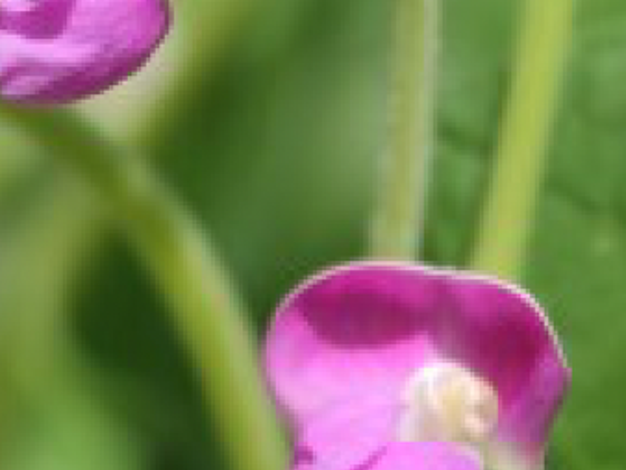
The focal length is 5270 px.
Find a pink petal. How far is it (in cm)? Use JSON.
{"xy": [410, 333], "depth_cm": 27.9}
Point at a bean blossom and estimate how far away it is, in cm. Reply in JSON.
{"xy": [406, 417], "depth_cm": 27.6}
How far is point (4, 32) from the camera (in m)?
0.26
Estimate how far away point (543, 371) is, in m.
0.27
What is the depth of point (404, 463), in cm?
27.0
